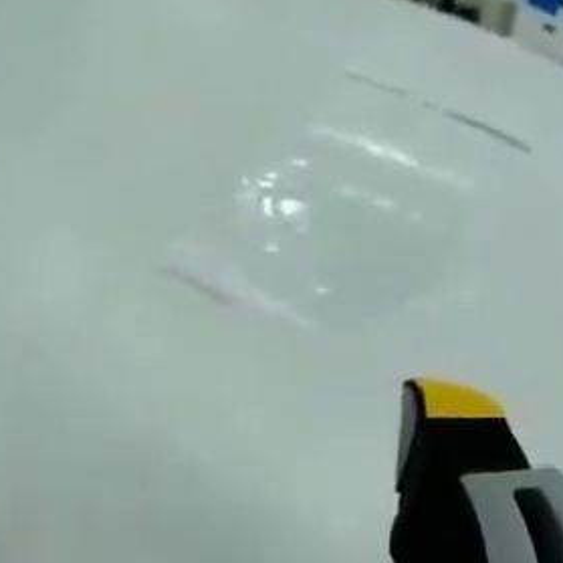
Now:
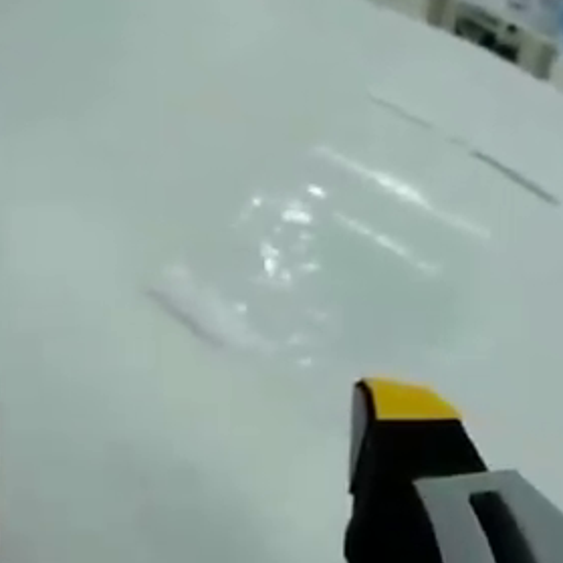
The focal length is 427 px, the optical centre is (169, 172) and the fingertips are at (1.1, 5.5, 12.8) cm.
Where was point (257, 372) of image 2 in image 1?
[273, 332]
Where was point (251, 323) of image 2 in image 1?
[260, 288]
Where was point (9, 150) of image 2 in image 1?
[3, 156]
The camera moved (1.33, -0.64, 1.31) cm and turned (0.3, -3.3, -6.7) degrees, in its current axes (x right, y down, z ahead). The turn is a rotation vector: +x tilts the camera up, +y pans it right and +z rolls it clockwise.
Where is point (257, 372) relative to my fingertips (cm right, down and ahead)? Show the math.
Same point in image 1: (273, 332)
Lens distortion: large, but it has little effect on this depth
Corrected for the turn = (273, 332) rotated by (-0.3, 3.3, 6.7) degrees = (280, 350)
Parallax in x = 280 - 257 = 23 px
Pixels from centre = 280 - 169 = 111 px
Depth = (focal length × move right - pixels from centre × move ahead) / parallax = (427 × 1.33 - 111 × 1.31) / 23 = (567.91 - 145.41) / 23 = 422.5 / 23 = 18.4 cm
Right of the camera ≈ 4.2 cm
Down from the camera ≈ 9.5 cm
From the fingertips = (right, down, depth) - fingertips = (4.2, 9.5, 18.4) - (1.1, 5.5, 12.8) = (3.1, 4.0, 5.6) cm
If I closed now, would that point be between the fingertips? no
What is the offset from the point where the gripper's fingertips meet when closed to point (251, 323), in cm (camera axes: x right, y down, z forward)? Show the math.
Same point in image 1: (260, 288)
Lens distortion: small
Corrected for the turn = (260, 288) rotated by (-0.3, 3.3, 6.7) degrees = (272, 303)
Parallax in x = 272 - 251 = 21 px
Pixels from centre = 272 - 169 = 103 px
Depth = (focal length × move right - pixels from centre × move ahead) / parallax = (427 × 1.33 - 103 × 1.31) / 21 = (567.91 - 134.93) / 21 = 432.98 / 21 = 20.6 cm
Right of the camera ≈ 4.2 cm
Down from the camera ≈ 7.7 cm
From the fingertips = (right, down, depth) - fingertips = (4.2, 7.7, 20.6) - (1.1, 5.5, 12.8) = (3.1, 2.2, 7.8) cm
If I closed now, would that point be between the fingertips? no
